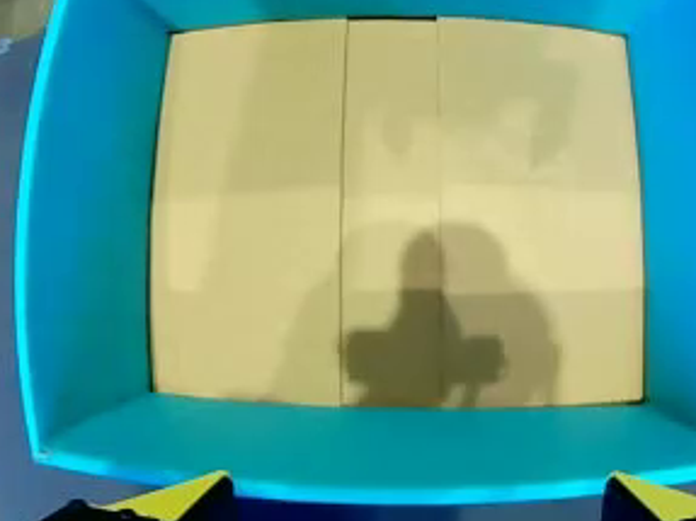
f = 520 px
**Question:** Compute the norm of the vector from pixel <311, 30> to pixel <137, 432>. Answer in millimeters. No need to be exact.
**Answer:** 295mm

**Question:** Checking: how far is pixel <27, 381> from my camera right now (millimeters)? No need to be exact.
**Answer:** 224mm

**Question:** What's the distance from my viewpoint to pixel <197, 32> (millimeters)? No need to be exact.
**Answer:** 369mm

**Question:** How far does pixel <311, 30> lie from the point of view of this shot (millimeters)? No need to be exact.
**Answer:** 355mm

